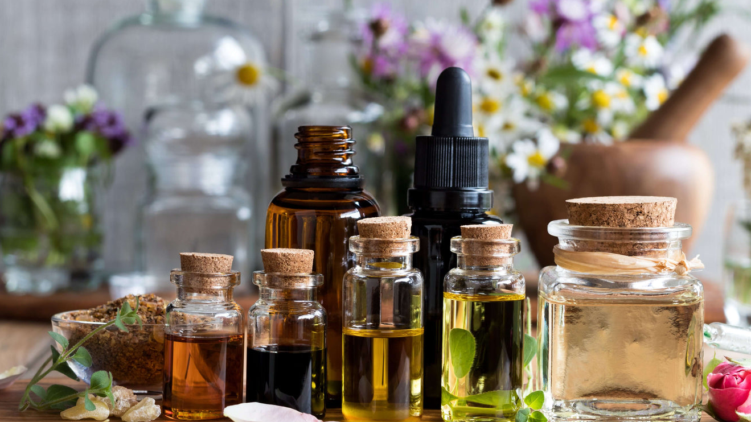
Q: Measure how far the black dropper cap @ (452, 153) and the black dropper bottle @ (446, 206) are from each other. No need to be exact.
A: 15mm
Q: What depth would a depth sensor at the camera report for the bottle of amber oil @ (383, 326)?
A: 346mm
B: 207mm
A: A
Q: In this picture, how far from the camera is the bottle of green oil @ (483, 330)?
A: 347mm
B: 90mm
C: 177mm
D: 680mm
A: A
